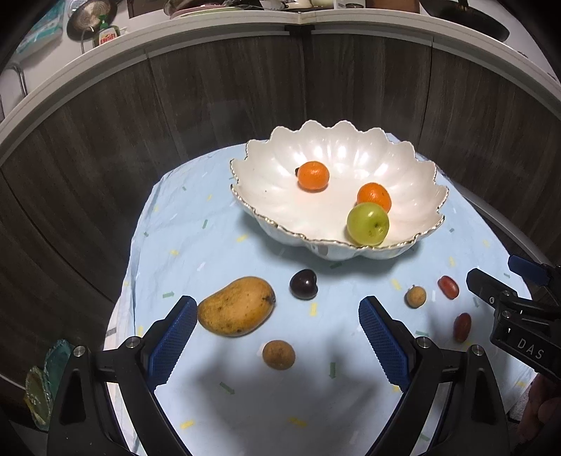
The mango at pixel 237,306 is at a depth of 17.5 cm.
From the viewpoint of this photo, the bench at pixel 217,218 is 29.3 cm away.
The dark plum at pixel 303,283 has a depth from the camera of 20.0 cm.
Taking depth into account, the bench at pixel 217,218 and the small brown fruit at pixel 279,354 are 20.3 cm apart.
Of the small brown fruit at pixel 279,354 and the point at 371,241, the one with the larger depth is the point at 371,241.
Comparing the point at 369,401 and the point at 166,301, the smaller distance from the camera belongs to the point at 369,401.
Seen from the camera, the point at 378,323 lies at a depth of 8.4 cm.
